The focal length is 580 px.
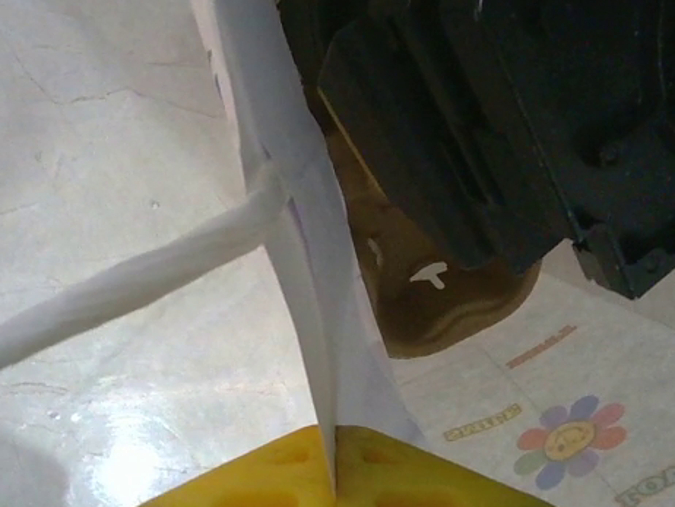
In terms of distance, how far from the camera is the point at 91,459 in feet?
1.016

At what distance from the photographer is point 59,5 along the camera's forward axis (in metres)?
0.274

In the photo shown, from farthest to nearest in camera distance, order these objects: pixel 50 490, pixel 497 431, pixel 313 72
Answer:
pixel 497 431 > pixel 50 490 > pixel 313 72

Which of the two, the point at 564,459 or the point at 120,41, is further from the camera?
the point at 564,459

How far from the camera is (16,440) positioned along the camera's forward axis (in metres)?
0.298

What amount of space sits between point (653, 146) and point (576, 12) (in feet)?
0.089

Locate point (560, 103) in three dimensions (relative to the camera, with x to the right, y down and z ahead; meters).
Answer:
(0.032, -0.022, 0.082)

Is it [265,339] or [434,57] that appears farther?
[265,339]

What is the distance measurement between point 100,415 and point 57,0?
0.213m

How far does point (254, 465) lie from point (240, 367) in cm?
25.5

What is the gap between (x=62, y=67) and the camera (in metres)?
0.278

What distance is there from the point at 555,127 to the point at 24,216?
0.903 ft

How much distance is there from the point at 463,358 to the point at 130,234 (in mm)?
212

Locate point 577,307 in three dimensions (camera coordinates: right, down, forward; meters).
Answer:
(0.156, 0.035, 0.373)

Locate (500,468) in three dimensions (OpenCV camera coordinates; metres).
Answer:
(0.105, 0.138, 0.372)

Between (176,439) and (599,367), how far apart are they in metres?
0.270

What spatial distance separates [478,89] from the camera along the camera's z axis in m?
0.086

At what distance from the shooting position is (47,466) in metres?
0.304

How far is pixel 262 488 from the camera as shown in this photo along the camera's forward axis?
7.1 centimetres

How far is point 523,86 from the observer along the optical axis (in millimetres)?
79

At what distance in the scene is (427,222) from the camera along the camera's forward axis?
12.5 centimetres

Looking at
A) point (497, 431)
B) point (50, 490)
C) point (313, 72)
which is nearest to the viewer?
point (313, 72)

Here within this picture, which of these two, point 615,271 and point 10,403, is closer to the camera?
point 615,271
